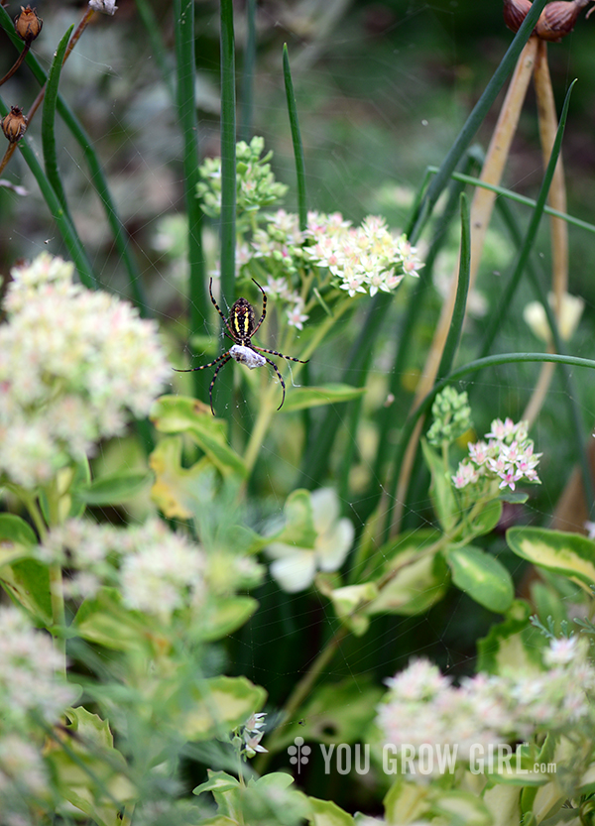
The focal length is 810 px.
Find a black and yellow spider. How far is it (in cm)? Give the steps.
Location: (243, 341)
Edges: (214, 413), (252, 279)
Apparent size = √((252 − 214)² + (413 − 279)²) = 139 px
Actual size ≈ 5.1 cm
Depth = focal length × actual size ÷ apparent size = 810 × 5.1 ÷ 139 = 29.7 cm
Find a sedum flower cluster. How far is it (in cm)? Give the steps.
Location: (306, 246)
Edges: (199, 184), (392, 290)
Apparent size = √((392 − 199)² + (290 − 184)²) = 220 px
Actual size ≈ 6.6 cm
Depth = focal length × actual size ÷ apparent size = 810 × 6.6 ÷ 220 = 24.3 cm
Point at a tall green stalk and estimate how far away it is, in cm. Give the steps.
Location: (528, 235)
Edges: (486, 354), (575, 80)
Apparent size = √((575 − 486)² + (354 − 80)²) = 288 px
Actual size ≈ 9.5 cm
Depth = focal length × actual size ÷ apparent size = 810 × 9.5 ÷ 288 = 26.7 cm
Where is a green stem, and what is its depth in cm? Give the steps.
Location: (295, 138)
Edges: (285, 45), (304, 229)
Apparent size = √((304 − 285)² + (229 − 45)²) = 185 px
Actual size ≈ 5.5 cm
Depth = focal length × actual size ÷ apparent size = 810 × 5.5 ÷ 185 = 24.1 cm
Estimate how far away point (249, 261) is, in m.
0.25
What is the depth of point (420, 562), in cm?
25.8
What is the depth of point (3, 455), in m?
0.15
